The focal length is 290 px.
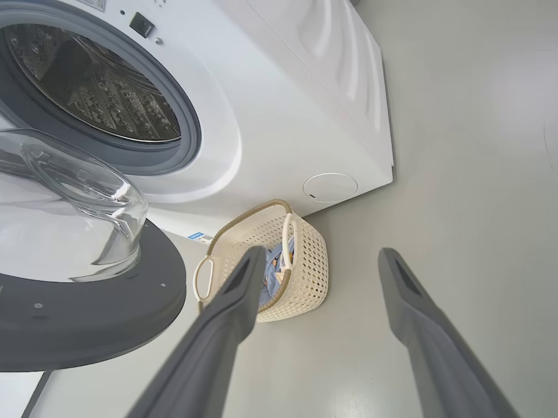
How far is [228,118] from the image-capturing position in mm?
444

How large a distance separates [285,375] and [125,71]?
72.3cm

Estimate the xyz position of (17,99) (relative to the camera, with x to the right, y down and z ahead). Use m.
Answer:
(-0.427, -0.180, 0.503)

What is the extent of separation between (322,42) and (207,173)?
1.036 feet

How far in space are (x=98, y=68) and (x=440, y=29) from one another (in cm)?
78.3

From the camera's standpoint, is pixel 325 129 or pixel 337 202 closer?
pixel 325 129

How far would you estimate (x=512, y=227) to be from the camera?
14.31 inches

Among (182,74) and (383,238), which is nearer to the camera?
(182,74)

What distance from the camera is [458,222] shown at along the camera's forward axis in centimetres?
42.2

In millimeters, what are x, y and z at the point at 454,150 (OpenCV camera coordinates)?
(311, -103, 476)

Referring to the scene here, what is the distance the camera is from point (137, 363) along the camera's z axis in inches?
38.47

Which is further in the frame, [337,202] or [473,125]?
[337,202]

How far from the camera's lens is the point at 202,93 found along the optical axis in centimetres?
41.5

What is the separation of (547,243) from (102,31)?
60.6 centimetres

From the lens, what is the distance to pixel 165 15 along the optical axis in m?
0.314

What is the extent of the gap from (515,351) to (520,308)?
52 millimetres

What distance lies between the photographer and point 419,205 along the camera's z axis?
0.486 m

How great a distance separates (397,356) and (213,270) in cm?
43.5

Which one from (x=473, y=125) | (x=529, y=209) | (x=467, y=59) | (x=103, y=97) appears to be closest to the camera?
(x=529, y=209)

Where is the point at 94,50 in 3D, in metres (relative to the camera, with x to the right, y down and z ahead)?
(-0.400, -0.345, 0.660)

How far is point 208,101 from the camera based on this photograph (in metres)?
0.426

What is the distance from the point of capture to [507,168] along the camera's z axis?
0.399m

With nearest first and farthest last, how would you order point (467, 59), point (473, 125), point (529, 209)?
point (529, 209), point (473, 125), point (467, 59)
